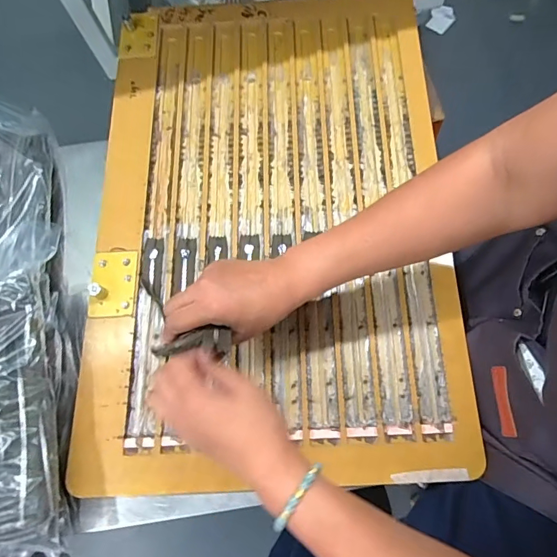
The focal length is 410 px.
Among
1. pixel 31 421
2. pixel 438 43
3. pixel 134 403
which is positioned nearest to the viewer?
pixel 31 421

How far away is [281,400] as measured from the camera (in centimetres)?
45.8

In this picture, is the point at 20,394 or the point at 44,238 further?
the point at 44,238

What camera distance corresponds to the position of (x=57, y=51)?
1.46m

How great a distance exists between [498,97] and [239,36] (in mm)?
1494

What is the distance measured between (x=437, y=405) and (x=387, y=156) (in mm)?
329

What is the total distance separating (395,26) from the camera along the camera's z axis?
0.62 m

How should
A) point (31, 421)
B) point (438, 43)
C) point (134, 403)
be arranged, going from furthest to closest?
point (438, 43), point (134, 403), point (31, 421)

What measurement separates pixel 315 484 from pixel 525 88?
1976 millimetres

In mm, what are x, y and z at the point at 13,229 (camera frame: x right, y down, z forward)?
(-334, -61, 552)

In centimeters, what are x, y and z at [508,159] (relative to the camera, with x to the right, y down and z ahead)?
(18.4, -9.5, 31.6)

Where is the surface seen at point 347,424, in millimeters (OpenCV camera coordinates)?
(76, 162, 440)

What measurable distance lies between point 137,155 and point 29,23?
1138mm

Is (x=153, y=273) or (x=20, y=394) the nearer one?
(x=20, y=394)

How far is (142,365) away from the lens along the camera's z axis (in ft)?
1.62

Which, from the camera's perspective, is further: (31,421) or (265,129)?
(265,129)

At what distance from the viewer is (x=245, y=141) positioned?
58.8 cm

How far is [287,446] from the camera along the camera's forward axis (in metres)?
0.32

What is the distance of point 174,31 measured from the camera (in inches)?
26.66

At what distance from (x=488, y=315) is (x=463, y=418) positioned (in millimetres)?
123

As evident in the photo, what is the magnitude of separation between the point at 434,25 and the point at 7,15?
1.37 m

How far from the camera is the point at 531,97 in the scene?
1.71 meters

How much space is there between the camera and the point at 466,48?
5.044 feet
